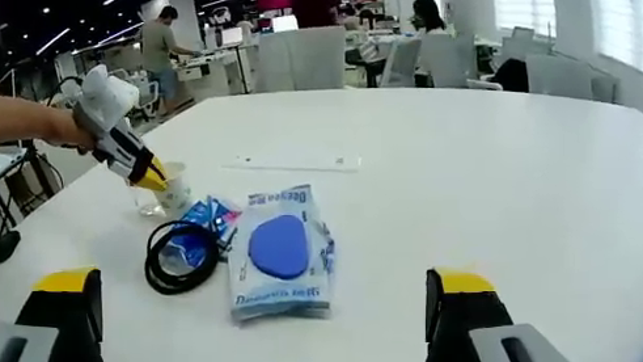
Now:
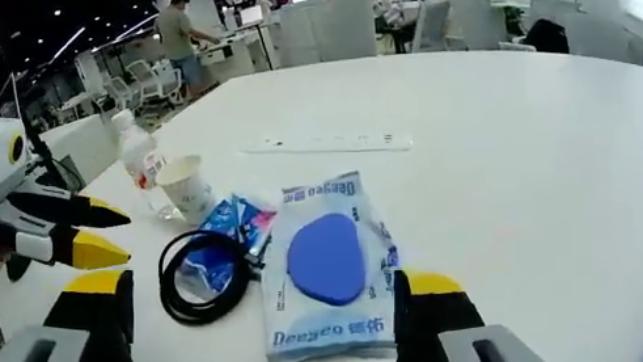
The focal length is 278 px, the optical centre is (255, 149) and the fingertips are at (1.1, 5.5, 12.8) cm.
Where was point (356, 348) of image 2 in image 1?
[299, 308]
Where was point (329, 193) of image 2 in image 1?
[285, 200]
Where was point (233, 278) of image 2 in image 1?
[205, 258]
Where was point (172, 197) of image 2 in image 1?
[157, 194]
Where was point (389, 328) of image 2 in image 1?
[323, 294]
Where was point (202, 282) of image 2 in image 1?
[181, 259]
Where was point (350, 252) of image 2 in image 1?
[298, 243]
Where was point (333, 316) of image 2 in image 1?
[282, 286]
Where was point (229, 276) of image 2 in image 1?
[202, 256]
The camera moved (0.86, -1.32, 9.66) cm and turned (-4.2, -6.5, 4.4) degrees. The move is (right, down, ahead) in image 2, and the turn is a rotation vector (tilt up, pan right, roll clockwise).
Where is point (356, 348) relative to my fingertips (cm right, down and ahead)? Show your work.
Match in image 1: (299, 308)
Lens distortion: too large to triangulate
Depth by eye ≈ 17.4 cm
Right of the camera ≈ 8.3 cm
Down from the camera ≈ 16.4 cm
Offset = (right, down, depth) - fingertips = (8.3, 16.4, 17.4) - (1.1, 5.5, 12.8) = (7.2, 10.9, 4.6) cm
Between the fingers? no
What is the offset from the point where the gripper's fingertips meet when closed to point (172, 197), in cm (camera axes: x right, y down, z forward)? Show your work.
Match in image 1: (157, 194)
Lens distortion: small
With the camera's turn undone = (157, 194) rotated by (4.2, 6.5, -4.4) degrees = (195, 178)
Disparity in x = 195 - 172 = 23 px
Pixels from centre = 195 - 255 = -60 px
Depth = (focal length · move right - pixels from centre · move ahead) / disparity = (278 · 0.86 - (-60) · 9.66) / 23 = (239.08 - (-579.6)) / 23 = 818.68 / 23 = 35.6 cm
Right of the camera ≈ -11.2 cm
Down from the camera ≈ 6.4 cm
Offset = (right, down, depth) - fingertips = (-11.2, 6.4, 35.6) - (1.1, 5.5, 12.8) = (-12.3, 0.9, 22.8) cm
Between the fingers? no
